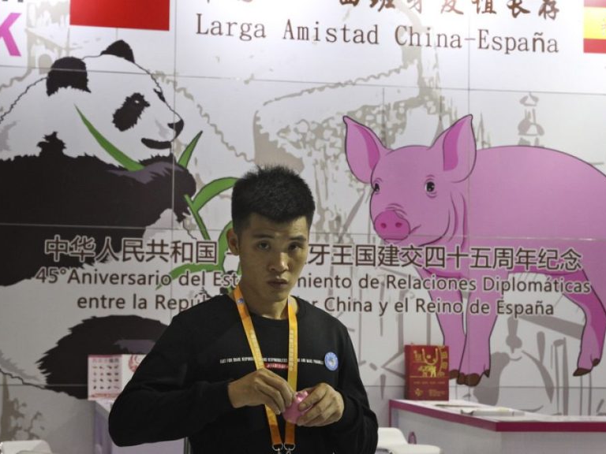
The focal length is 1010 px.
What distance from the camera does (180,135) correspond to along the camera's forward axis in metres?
5.48

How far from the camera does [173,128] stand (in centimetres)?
547

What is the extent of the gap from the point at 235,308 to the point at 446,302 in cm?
390

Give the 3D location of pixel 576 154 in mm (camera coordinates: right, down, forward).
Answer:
(1578, -421, 5859)

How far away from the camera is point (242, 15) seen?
5.62 metres

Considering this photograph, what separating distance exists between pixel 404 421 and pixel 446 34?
2204 millimetres

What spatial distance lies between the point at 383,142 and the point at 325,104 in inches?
15.5

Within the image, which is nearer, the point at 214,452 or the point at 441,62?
the point at 214,452

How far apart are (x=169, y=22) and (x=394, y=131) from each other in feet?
4.58

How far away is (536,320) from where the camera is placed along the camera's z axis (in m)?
5.77

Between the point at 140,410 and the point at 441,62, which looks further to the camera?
the point at 441,62

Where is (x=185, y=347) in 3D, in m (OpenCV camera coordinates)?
(-0.22, 0.22, 1.85)

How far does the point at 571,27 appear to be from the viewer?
5.93 meters

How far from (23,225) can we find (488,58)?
2.78 metres

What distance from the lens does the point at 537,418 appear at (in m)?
4.07

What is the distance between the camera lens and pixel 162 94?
5481mm

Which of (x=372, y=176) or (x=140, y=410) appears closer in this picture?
(x=140, y=410)

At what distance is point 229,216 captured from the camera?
547 cm

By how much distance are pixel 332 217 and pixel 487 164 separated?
0.94 meters

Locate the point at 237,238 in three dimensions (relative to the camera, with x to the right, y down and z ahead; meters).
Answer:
(-0.13, 0.02, 2.01)

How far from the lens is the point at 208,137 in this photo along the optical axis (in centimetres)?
550
